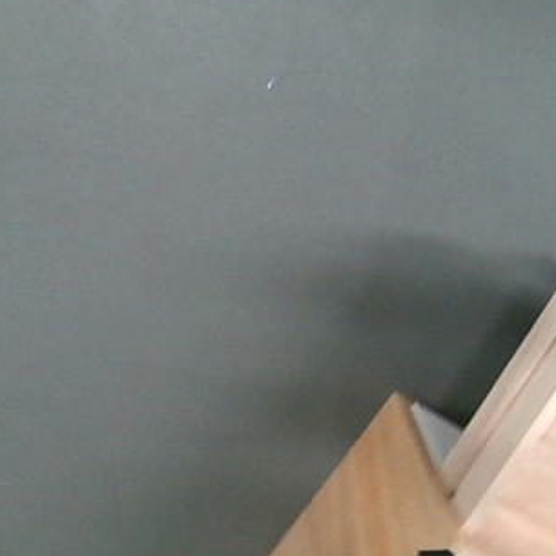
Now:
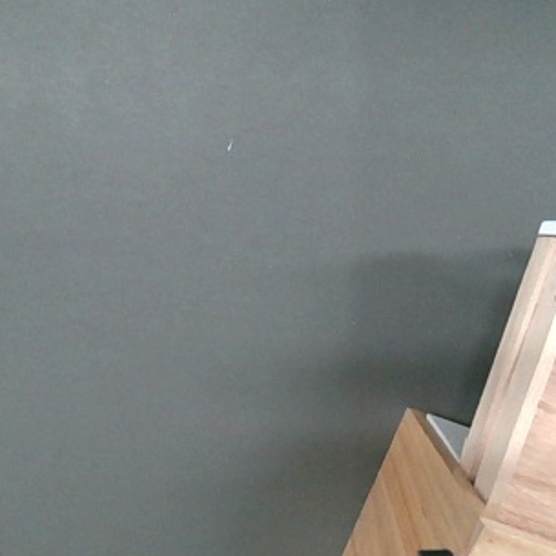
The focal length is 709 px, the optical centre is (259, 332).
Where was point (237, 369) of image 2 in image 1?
[230, 319]
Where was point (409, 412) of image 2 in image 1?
[395, 397]
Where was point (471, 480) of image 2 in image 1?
[449, 494]
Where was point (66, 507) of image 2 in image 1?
[28, 422]
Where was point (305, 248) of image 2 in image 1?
[326, 210]
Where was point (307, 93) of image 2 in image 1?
[365, 43]
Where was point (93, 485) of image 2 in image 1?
[60, 406]
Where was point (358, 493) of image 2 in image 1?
[325, 463]
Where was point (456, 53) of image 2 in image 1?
[535, 34]
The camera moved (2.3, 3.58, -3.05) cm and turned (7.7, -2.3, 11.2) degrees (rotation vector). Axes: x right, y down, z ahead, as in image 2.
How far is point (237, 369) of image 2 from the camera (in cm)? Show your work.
In image 1: (230, 319)
Lens distortion: small
With the camera's turn undone = (230, 319) rotated by (-7.7, 2.3, -11.2) degrees = (266, 417)
Shift in y = 417 - 369 = 48 px
Pixels from centre = 417 - 332 = 85 px
Depth = (focal length * move down - pixels from centre * move ahead) / shift = (709 * 3.58 - 85 * (-3.05)) / 48 = (2538.22 - (-259.25)) / 48 = 2797.47 / 48 = 58.3 cm
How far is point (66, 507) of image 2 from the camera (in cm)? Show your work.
In image 1: (28, 422)
Lens distortion: small
With the camera's turn undone = (28, 422) rotated by (-7.7, 2.3, -11.2) degrees = (84, 561)
Shift in y = 561 - 507 = 54 px
Pixels from centre = 561 - 332 = 229 px
Depth = (focal length * move down - pixels from centre * move ahead) / shift = (709 * 3.58 - 229 * (-3.05)) / 54 = (2538.22 - (-698.45)) / 54 = 3236.67 / 54 = 59.9 cm
